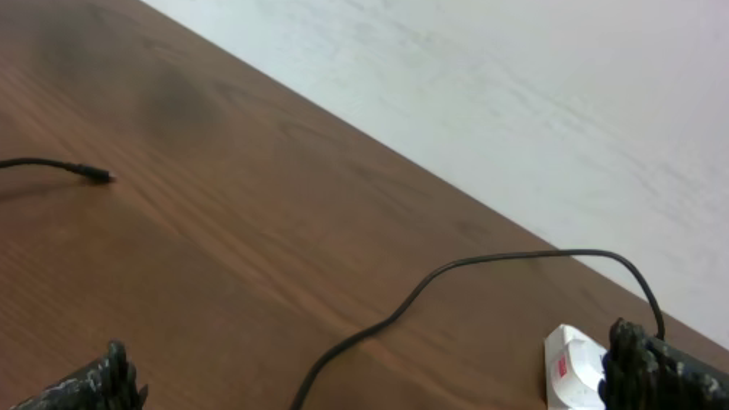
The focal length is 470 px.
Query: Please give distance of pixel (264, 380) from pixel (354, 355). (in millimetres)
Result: around 69 millimetres
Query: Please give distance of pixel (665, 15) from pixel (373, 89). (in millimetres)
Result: around 330 millimetres
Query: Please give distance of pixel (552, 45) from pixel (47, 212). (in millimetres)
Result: around 513 millimetres
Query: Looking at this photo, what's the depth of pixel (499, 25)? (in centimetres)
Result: around 54.2 centimetres
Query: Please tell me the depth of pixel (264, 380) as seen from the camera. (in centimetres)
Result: around 27.7 centimetres
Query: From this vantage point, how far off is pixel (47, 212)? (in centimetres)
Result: around 30.5 centimetres
